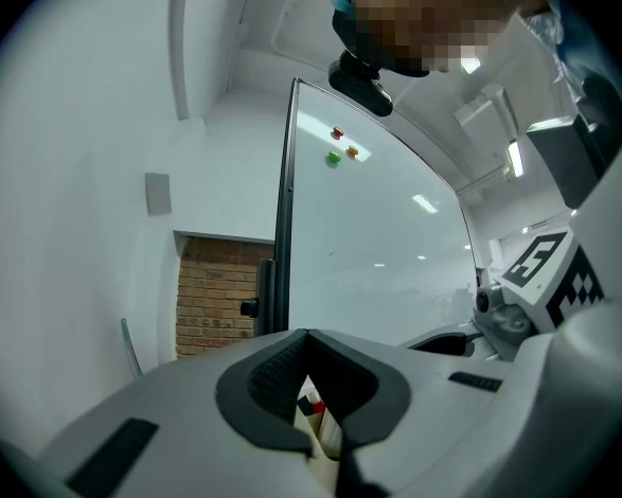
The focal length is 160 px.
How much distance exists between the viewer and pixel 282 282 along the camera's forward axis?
7.43 inches

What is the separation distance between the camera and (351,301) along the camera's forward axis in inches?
9.20

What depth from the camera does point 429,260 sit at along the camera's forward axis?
0.396 metres

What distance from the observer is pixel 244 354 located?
6.2 centimetres

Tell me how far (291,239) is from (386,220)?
8.90 inches

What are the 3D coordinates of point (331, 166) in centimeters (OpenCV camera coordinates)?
(3.9, -15.9, 29.1)

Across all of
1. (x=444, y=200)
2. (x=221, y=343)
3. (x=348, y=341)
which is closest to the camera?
(x=348, y=341)

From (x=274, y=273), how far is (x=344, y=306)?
0.117 m

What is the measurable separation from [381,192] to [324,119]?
230mm

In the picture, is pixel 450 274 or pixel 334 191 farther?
pixel 450 274

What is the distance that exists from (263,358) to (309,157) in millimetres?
303

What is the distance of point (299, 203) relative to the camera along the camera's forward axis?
234mm

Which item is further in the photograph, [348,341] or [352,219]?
[352,219]

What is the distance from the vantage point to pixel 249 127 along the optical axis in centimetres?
109.8

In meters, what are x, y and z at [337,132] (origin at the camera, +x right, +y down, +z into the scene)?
(0.064, -0.275, 0.331)

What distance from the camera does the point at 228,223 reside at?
879 mm

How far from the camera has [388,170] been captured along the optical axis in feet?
1.324

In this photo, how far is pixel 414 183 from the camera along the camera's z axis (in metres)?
0.480

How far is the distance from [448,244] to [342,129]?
0.563m

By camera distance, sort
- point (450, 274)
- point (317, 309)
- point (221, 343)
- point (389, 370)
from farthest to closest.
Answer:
point (221, 343)
point (450, 274)
point (317, 309)
point (389, 370)

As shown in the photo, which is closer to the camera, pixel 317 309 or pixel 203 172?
pixel 317 309

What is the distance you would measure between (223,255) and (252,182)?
1.713 ft

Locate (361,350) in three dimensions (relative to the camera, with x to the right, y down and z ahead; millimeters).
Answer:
(25, 49, 67)
